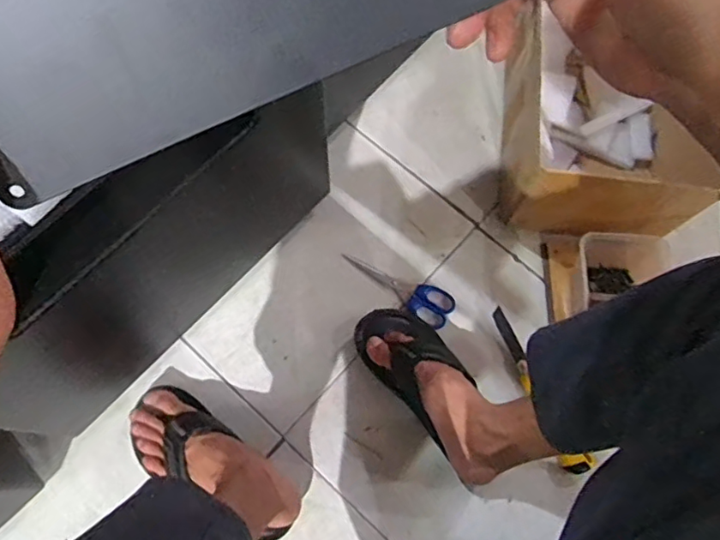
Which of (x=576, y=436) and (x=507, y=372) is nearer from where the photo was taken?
(x=576, y=436)

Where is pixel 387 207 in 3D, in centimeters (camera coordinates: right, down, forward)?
(4.1, -9.0, 83.2)

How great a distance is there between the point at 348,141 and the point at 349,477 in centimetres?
47.9

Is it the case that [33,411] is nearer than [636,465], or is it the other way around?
[636,465]

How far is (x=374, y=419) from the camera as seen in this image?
0.736 m

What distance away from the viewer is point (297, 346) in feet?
2.515

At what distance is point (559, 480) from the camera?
715 millimetres

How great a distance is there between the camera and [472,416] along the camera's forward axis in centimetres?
63.9

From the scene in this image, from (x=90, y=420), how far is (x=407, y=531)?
42.3 centimetres

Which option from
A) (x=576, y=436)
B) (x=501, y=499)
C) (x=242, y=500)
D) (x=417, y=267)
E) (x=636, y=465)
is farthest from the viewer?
(x=417, y=267)

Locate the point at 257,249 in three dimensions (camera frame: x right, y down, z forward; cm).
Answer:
(-14.3, -2.9, 79.7)

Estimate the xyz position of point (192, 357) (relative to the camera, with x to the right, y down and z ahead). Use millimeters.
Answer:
(-221, 115, 754)

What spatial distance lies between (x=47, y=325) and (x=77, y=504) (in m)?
0.221

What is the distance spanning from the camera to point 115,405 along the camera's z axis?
2.415ft

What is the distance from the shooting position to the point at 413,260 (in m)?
0.806

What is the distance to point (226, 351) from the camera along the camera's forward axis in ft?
2.493

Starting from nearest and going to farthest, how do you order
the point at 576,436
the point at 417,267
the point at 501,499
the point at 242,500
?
the point at 576,436
the point at 242,500
the point at 501,499
the point at 417,267

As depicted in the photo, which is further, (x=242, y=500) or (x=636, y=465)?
(x=242, y=500)

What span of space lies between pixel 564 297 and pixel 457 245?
0.161 metres

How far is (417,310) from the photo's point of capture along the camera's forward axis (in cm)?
77.7

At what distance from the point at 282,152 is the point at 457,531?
0.540 meters

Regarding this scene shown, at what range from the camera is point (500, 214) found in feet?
2.751

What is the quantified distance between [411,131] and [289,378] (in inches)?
16.26
